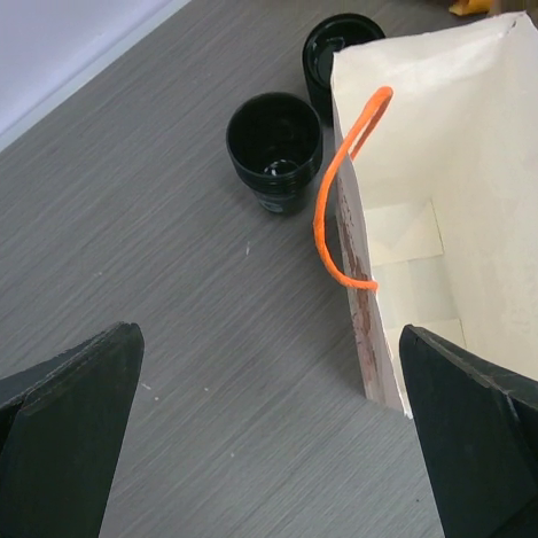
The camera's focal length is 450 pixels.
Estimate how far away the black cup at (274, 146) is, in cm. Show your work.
Real size ≈ 12.0 cm
Opposite edges: (274, 92), (274, 211)
Size in the image = 211 − 92 = 119 px
Distance = focal length × real size / size in the image = 450 × 12.0 / 119 = 45.4 cm
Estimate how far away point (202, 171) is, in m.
0.549
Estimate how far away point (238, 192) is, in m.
0.539
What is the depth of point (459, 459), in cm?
10.3
